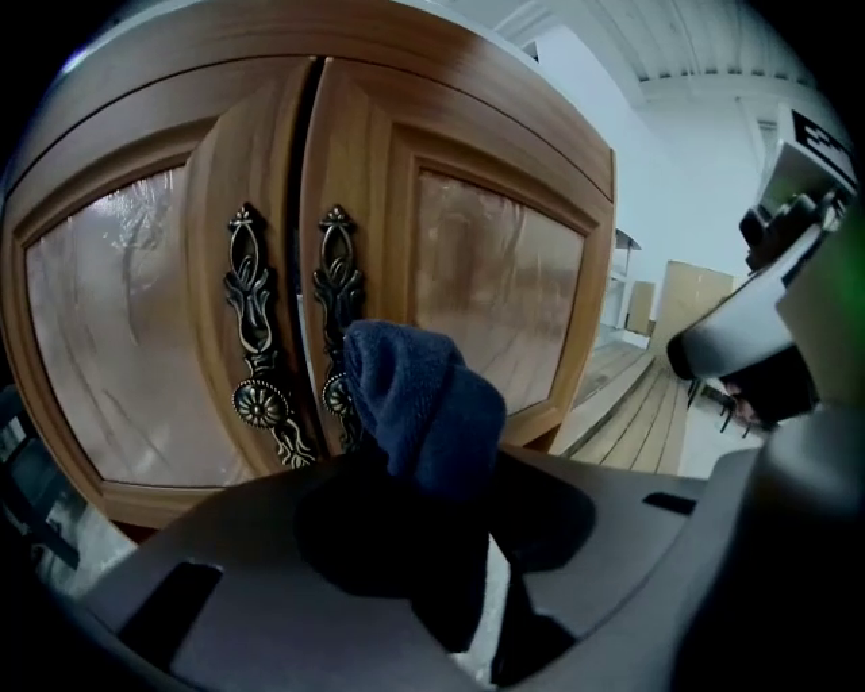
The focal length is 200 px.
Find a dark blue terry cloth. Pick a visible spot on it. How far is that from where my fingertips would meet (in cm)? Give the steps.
Where the fingertips would meet: pixel (448, 439), depth ≈ 11.0 cm
Dark blue terry cloth: pixel (437, 419), depth ≈ 7.2 cm
Forward = object depth - fingertip depth = 7.2 - 11.0 = -3.8 cm
Right of the fingertips ≈ -0.7 cm
Down from the fingertips ≈ -2.6 cm
Straight-line distance = √(forward² + right² + down²) = √((-3.8)² + (-0.7)² + (-2.6)²) = 4.7 cm
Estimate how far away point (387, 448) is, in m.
0.07
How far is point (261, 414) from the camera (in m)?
0.07
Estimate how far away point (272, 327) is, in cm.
6.8
